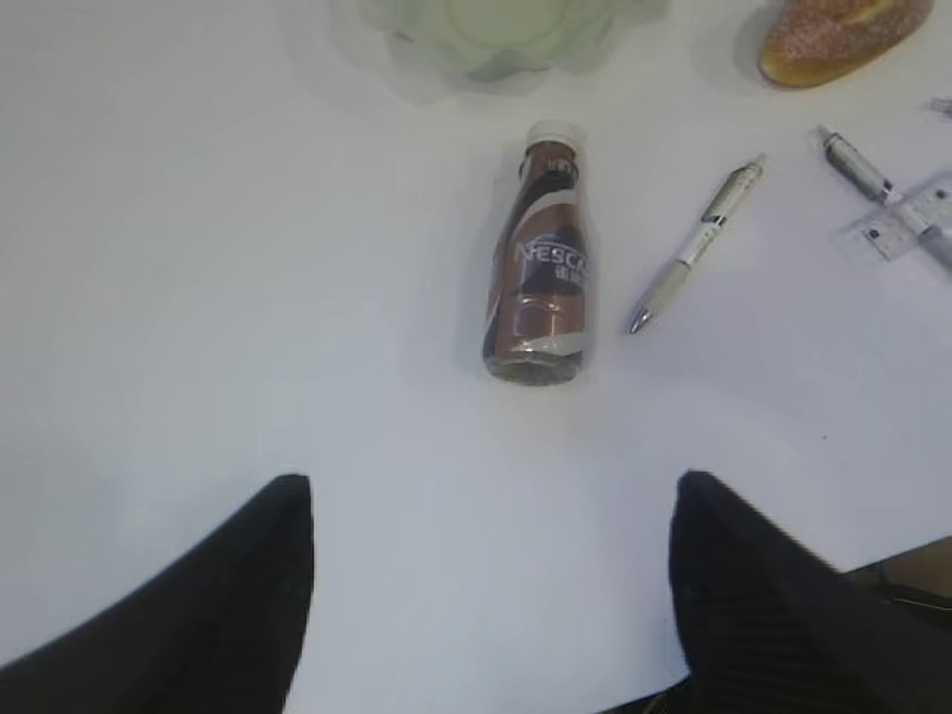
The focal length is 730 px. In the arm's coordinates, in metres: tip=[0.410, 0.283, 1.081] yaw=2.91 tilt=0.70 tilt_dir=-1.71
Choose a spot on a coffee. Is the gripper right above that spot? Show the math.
Coffee: at (543, 261)
Spot straight below the gripper: (521, 568)
Offset right in the picture: about 0.015 m
Offset up in the picture: about 0.163 m
Picture right, in the arm's axes = (cos(yaw), sin(yaw)) = (cos(2.91), sin(2.91)) = (-0.973, 0.230)
Picture up, in the arm's axes = (-sin(yaw), cos(yaw)) = (-0.230, -0.973)
Move = offset right * picture right + offset up * picture up = 0.015 * (-0.973, 0.230) + 0.163 * (-0.230, -0.973) = (-0.052, -0.155) m
Goal = tip + move = (0.410, 0.283) + (-0.052, -0.155) = (0.358, 0.128) m
Distance to move = sqrt((-0.052)^2 + (-0.155)^2) = 0.163 m
Lined up (within 0.02 m)? 0.163 >= 0.02, so no
